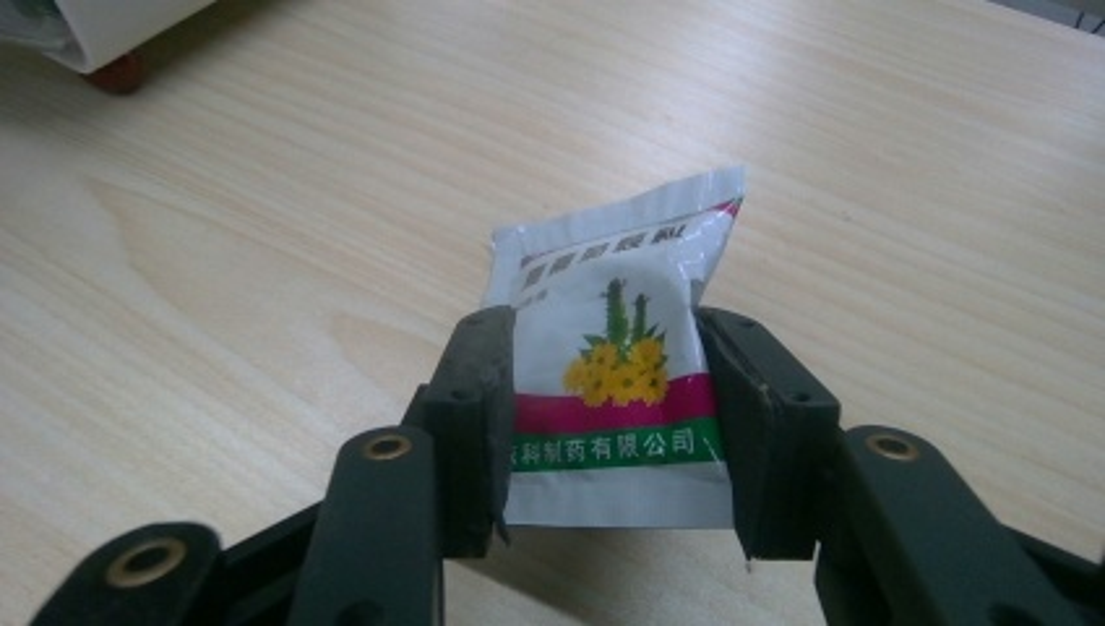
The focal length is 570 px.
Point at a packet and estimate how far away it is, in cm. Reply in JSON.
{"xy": [600, 269], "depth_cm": 9.4}
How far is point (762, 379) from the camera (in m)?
0.07
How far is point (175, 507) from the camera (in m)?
0.11
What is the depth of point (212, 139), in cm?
17.2
